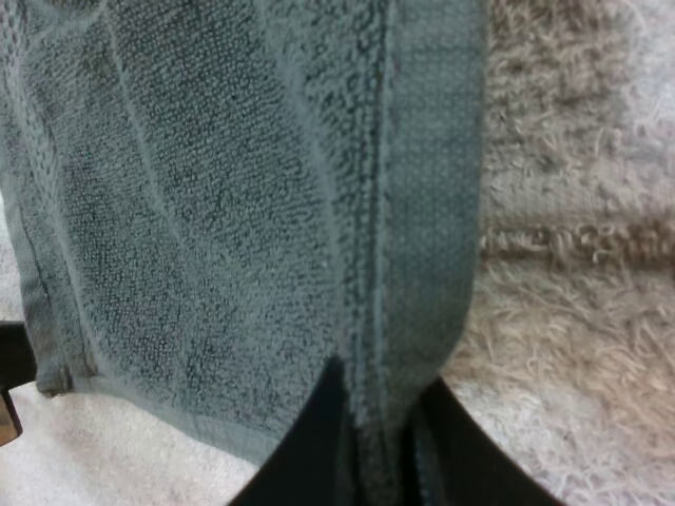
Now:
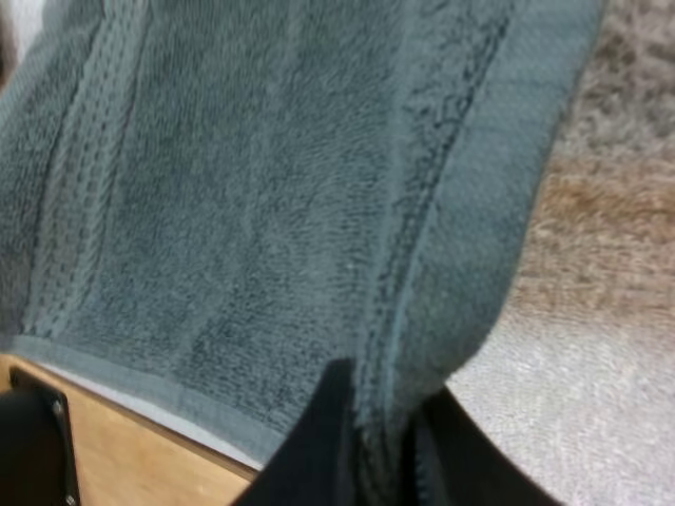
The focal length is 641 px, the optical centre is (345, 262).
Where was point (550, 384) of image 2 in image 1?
out of view
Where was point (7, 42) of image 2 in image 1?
out of view
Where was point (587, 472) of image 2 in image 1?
out of view
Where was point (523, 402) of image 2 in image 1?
out of view
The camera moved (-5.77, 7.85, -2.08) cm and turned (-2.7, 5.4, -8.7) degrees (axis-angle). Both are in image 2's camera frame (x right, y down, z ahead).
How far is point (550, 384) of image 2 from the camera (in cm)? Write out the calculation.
Match in image 1: out of view, so can't triangulate
Depth ≈ 19.7 cm
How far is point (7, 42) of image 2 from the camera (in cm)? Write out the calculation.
Match in image 1: out of view, so can't triangulate
Depth ≈ 37.1 cm
